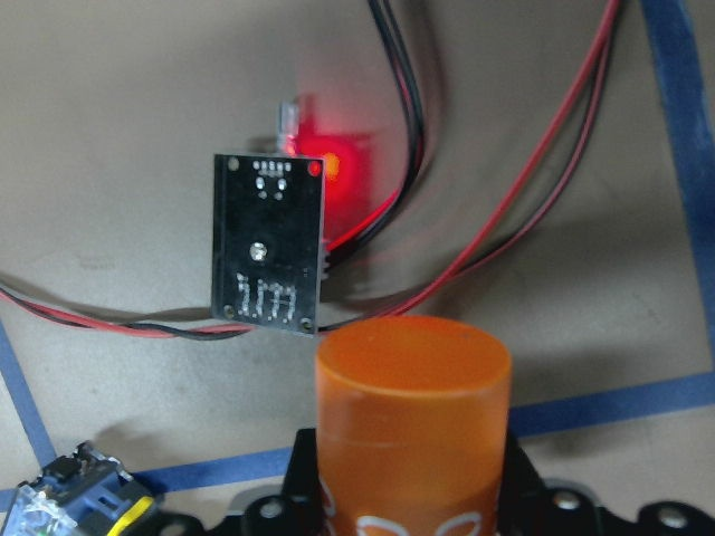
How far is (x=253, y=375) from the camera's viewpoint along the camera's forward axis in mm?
191

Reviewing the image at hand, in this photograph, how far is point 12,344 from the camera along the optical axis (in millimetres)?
214

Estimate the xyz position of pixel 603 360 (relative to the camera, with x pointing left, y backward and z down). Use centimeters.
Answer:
(-7.7, -16.5, 3.0)

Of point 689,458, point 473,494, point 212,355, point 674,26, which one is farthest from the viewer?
point 212,355

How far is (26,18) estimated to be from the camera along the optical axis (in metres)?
0.18

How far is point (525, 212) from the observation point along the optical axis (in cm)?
16.1

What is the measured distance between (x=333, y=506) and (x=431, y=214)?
91 millimetres

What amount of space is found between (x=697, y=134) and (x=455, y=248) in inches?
2.98

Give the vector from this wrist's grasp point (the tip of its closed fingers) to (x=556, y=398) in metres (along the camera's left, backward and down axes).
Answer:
(-0.052, -0.010, -0.015)

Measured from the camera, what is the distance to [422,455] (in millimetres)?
109

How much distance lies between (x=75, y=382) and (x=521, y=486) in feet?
0.59

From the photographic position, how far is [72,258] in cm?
19.8

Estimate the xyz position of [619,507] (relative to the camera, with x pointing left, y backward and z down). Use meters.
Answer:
(-0.086, -0.172, 0.080)

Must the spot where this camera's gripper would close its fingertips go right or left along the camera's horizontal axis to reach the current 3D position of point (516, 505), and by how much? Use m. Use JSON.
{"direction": "right", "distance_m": 0.024}

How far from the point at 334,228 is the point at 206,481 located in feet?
0.39

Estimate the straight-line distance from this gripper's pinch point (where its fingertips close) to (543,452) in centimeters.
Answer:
5.2

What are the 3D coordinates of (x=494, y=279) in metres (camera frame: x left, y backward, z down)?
(-0.043, -0.167, 0.004)

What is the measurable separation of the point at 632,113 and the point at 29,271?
8.71 inches

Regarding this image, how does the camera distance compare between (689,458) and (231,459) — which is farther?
(231,459)

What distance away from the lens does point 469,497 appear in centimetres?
11.5

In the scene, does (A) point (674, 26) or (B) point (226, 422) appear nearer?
(A) point (674, 26)

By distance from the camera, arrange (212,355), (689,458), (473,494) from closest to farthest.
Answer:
(473,494), (689,458), (212,355)

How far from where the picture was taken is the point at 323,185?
15.3cm

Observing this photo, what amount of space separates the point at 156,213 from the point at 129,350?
0.187 feet

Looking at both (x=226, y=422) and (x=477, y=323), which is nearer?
(x=477, y=323)

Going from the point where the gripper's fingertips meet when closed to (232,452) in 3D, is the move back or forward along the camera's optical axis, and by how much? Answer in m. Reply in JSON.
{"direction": "forward", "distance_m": 0.041}

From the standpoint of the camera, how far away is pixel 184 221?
0.607ft
